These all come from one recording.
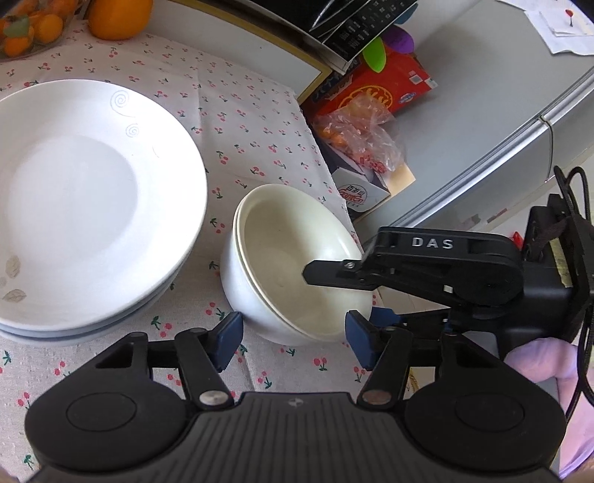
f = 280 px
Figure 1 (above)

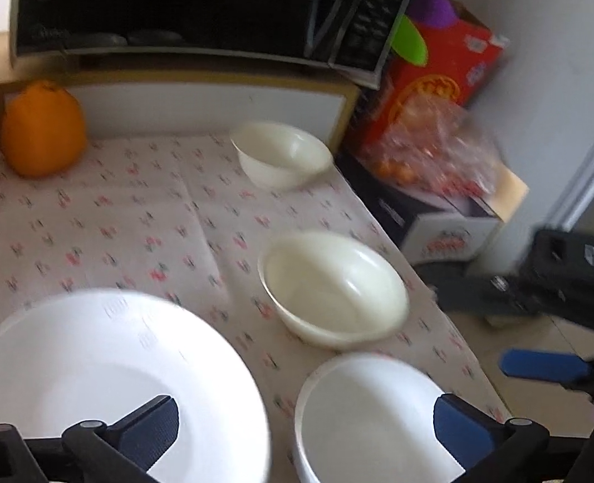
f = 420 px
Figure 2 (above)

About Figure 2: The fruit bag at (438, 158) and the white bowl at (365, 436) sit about 0.569 meters from each other.
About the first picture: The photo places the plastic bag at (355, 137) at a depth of 0.643 meters.
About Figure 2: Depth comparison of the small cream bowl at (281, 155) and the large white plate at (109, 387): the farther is the small cream bowl.
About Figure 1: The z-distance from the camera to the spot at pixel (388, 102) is 0.687 meters.
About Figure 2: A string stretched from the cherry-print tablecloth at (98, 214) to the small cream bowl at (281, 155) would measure 0.227 meters.
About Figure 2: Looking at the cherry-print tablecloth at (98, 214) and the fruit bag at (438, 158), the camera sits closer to the cherry-print tablecloth.
